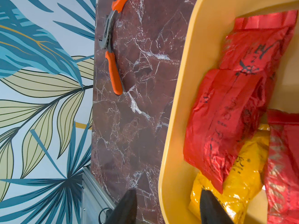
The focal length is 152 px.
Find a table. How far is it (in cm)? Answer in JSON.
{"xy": [142, 95], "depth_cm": 29.2}
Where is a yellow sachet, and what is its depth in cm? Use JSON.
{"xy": [242, 179], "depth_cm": 13.6}
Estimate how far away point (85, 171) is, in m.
0.538
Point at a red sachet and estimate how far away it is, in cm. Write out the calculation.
Location: (223, 119)
Edge pixels: (204, 76), (266, 106)
Span in pixels = √((266 − 204)² + (106 − 76)²) = 69 px
Actual span ≈ 6.1 cm
Distance = focal length × actual span ÷ span in pixels = 152 × 6.1 ÷ 69 = 13.4 cm
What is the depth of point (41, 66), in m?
0.418
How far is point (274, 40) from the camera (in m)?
0.119
